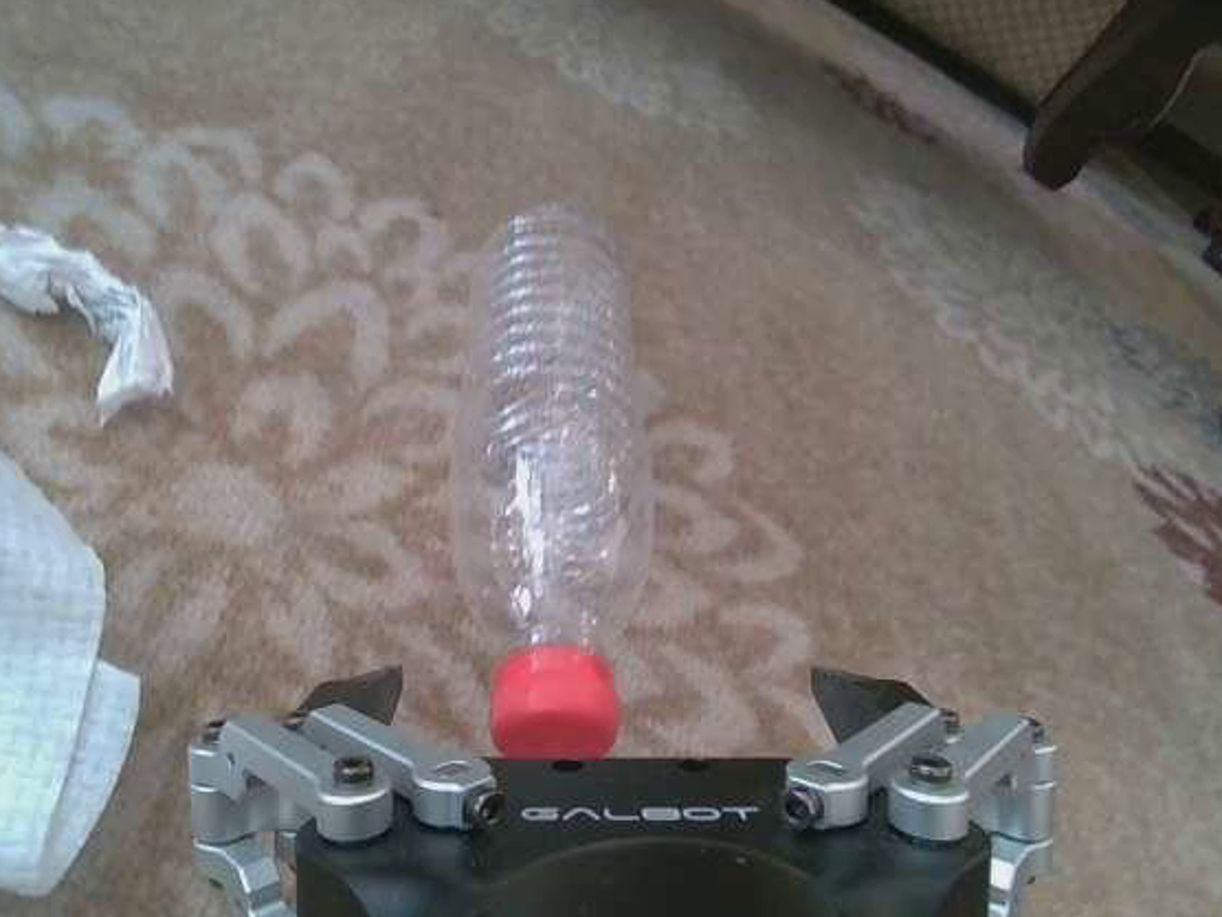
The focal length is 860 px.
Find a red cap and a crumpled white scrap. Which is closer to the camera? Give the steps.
Red cap: at (554, 700), depth: about 20.4 cm
Crumpled white scrap: at (75, 297), depth: about 26.2 cm
Comparison: 20.4 < 26.2
Answer: red cap
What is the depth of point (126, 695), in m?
0.181
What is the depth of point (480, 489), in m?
0.253
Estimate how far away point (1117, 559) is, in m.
0.506
